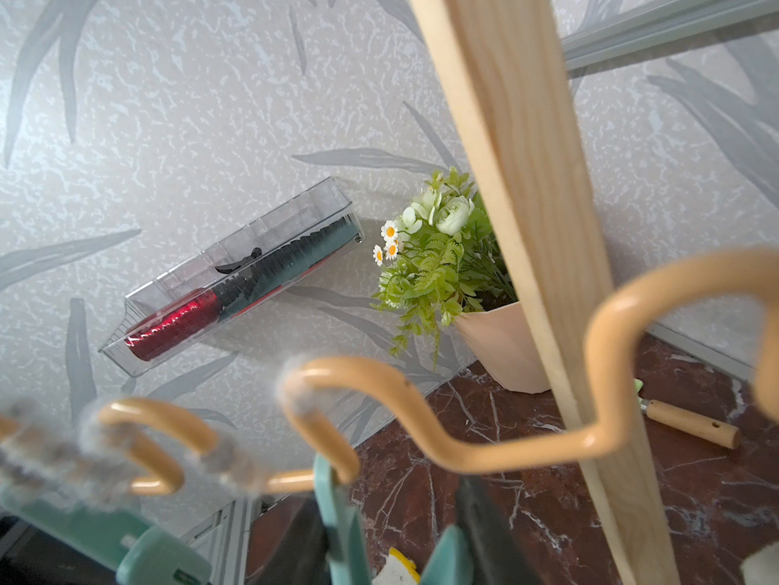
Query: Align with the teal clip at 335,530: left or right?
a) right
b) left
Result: b
